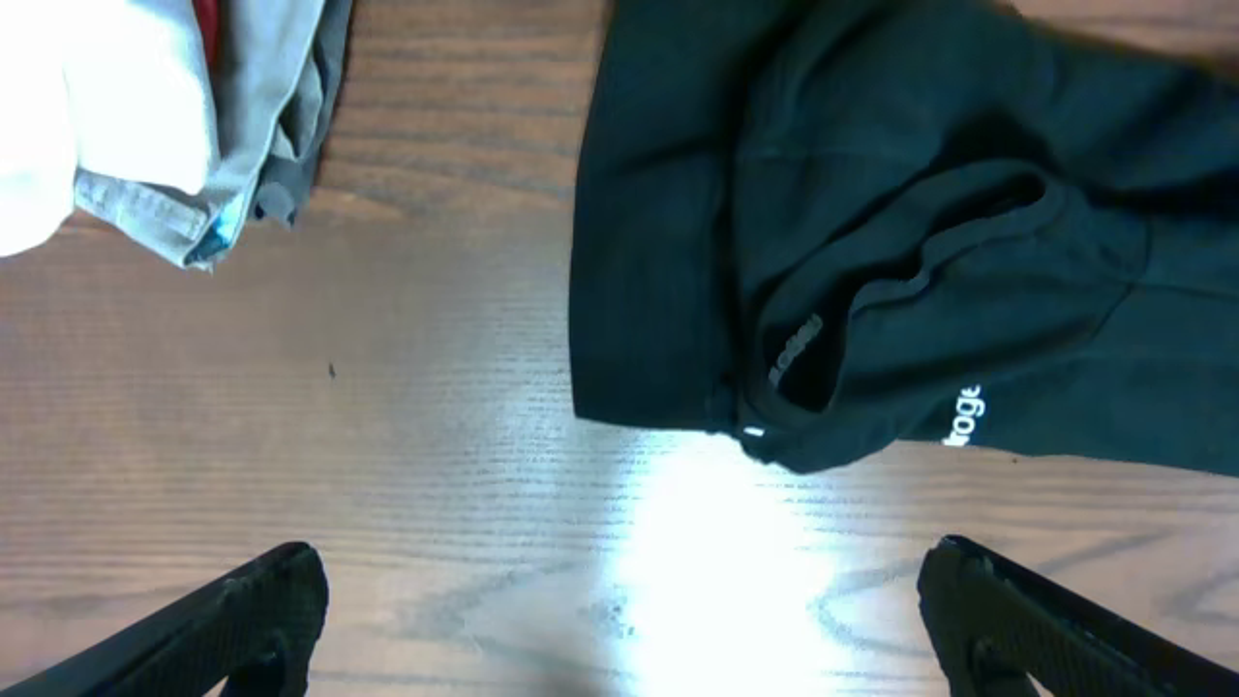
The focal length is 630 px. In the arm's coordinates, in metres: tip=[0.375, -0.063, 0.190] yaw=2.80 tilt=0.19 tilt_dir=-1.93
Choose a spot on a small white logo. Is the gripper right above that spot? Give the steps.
Small white logo: pixel (970, 405)
Spot straight below the gripper: (621, 308)
Error right in the picture ~ 0.158 m
Error up in the picture ~ -0.038 m
Picture right, in the arm's axes = (cos(yaw), sin(yaw)) = (cos(2.80), sin(2.80)) = (-0.942, 0.335)
Picture up, in the arm's axes = (-sin(yaw), cos(yaw)) = (-0.335, -0.942)
Move = error right * picture right + error up * picture up = 0.158 * (-0.942, 0.335) + (-0.038) * (-0.335, -0.942) = (-0.136, 0.089) m
Goal = tip + move = (0.375, -0.063) + (-0.136, 0.089) = (0.239, 0.026) m
Distance to move = sqrt((-0.136)**2 + 0.089**2) = 0.163 m
Lined up (within 0.02 m)? 0.163 >= 0.02, so no
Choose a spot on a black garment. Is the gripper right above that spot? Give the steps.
Black garment: pixel (905, 250)
Spot straight below the gripper: (621, 308)
Error right in the picture ~ 0.118 m
Error up in the picture ~ 0.030 m
Picture right, in the arm's axes = (cos(yaw), sin(yaw)) = (cos(2.80), sin(2.80)) = (-0.942, 0.335)
Picture up, in the arm's axes = (-sin(yaw), cos(yaw)) = (-0.335, -0.942)
Move = error right * picture right + error up * picture up = 0.118 * (-0.942, 0.335) + 0.030 * (-0.335, -0.942) = (-0.121, 0.011) m
Goal = tip + move = (0.375, -0.063) + (-0.121, 0.011) = (0.254, -0.052) m
Distance to move = sqrt((-0.121)**2 + 0.011**2) = 0.121 m
Lined up (within 0.02 m)? 0.121 >= 0.02, so no
